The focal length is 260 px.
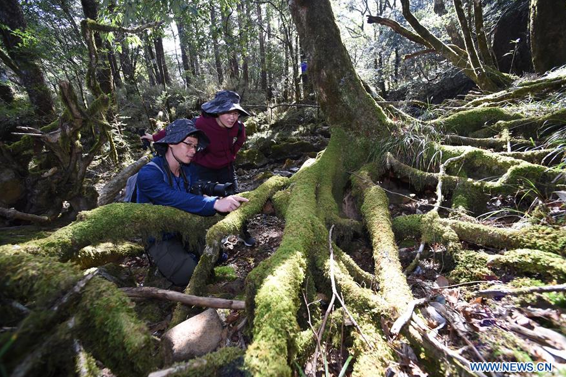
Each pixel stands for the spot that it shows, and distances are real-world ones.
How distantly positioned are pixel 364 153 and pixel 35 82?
39.1ft

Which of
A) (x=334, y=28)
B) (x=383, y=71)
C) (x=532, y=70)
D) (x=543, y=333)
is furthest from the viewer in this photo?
(x=383, y=71)

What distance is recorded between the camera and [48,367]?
1.14 metres

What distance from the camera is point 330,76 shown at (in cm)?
469

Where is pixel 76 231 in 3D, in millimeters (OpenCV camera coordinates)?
(-1929, 398, 2407)

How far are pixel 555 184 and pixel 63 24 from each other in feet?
72.7

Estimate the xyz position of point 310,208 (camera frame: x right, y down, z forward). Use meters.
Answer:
(0.32, 0.23, 3.01)

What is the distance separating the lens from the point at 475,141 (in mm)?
4244

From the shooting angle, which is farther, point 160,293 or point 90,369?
point 160,293

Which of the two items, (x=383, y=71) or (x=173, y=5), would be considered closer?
(x=173, y=5)

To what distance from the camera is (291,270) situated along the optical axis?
205cm

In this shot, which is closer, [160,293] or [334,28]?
[160,293]

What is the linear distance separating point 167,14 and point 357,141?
4.42 metres

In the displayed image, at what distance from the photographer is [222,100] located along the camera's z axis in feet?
14.5

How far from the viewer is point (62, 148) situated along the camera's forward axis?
578 cm

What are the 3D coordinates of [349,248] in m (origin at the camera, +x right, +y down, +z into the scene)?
(0.85, 0.77, 3.36)

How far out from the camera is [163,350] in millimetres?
1742

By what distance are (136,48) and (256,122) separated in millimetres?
8360

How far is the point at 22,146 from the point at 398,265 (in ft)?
29.0

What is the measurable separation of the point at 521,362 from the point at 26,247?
3439 millimetres

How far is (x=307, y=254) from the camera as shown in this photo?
95.9 inches

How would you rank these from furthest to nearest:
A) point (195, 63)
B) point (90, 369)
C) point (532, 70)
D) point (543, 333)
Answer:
point (195, 63) → point (532, 70) → point (543, 333) → point (90, 369)

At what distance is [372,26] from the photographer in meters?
27.7
